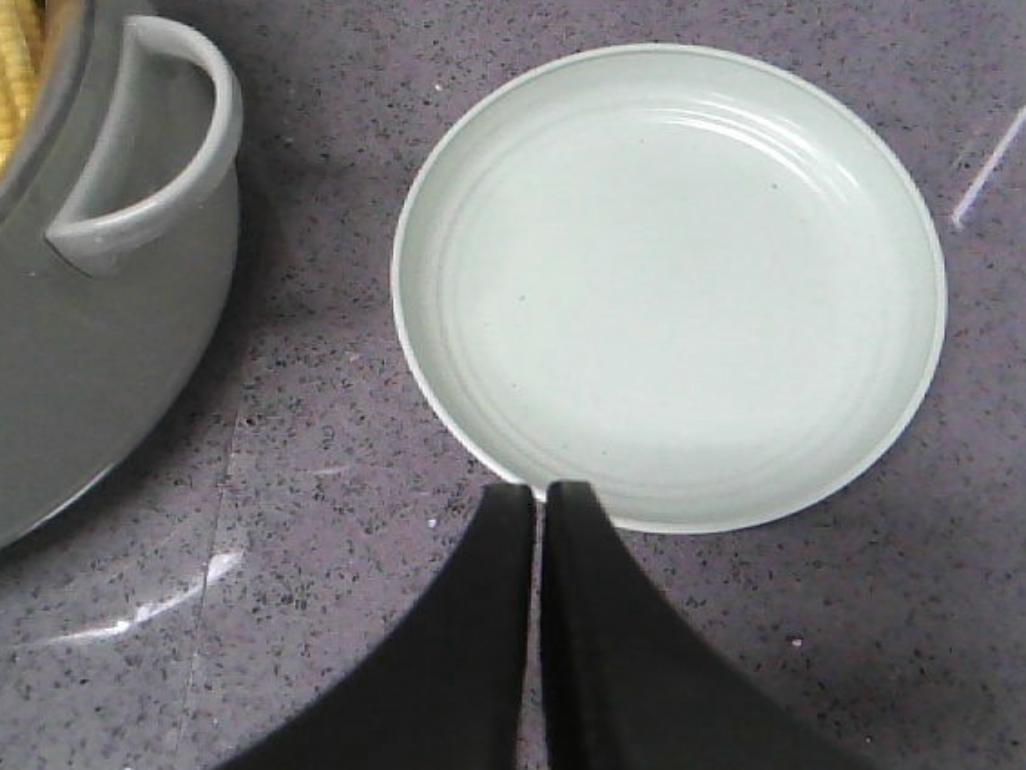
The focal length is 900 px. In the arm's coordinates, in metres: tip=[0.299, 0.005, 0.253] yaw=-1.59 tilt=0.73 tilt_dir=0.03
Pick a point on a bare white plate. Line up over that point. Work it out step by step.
Bare white plate: pixel (669, 270)
Where the gripper would land: (555, 622)
Offset right in the image ≈ 0.044 m
Offset up in the image ≈ 0.127 m
Image right, in the arm's axes = (cos(yaw), sin(yaw)) = (cos(-1.59), sin(-1.59)) = (-0.019, -1.000)
Image up, in the arm's axes = (-sin(yaw), cos(yaw)) = (1.000, -0.019)
Move = offset right · image right + offset up · image up = 0.044 · (-0.019, -1.000) + 0.127 · (1.000, -0.019) = (0.126, -0.046) m
New position = tip + move = (0.299, 0.005) + (0.126, -0.046) = (0.425, -0.041) m
Distance to move = √(0.126² + (-0.046)²) = 0.134 m
Lined up before the move (within 0.02 m)? 0.134 ≥ 0.02, so no
